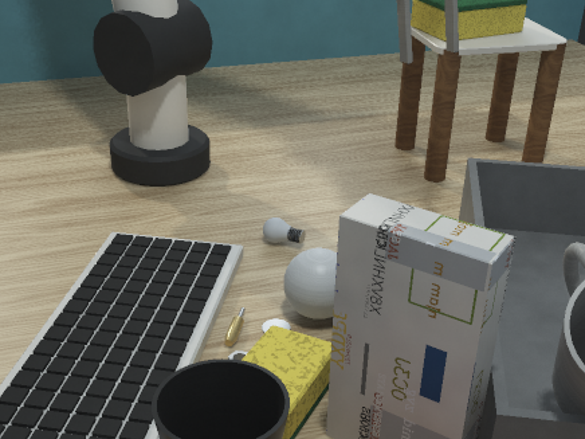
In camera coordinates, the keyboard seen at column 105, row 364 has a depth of 60.7 centimeters.
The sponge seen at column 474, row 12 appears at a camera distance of 88.6 centimeters.
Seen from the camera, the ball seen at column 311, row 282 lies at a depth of 66.0 centimeters.
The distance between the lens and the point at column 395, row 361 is 50.7 centimeters.
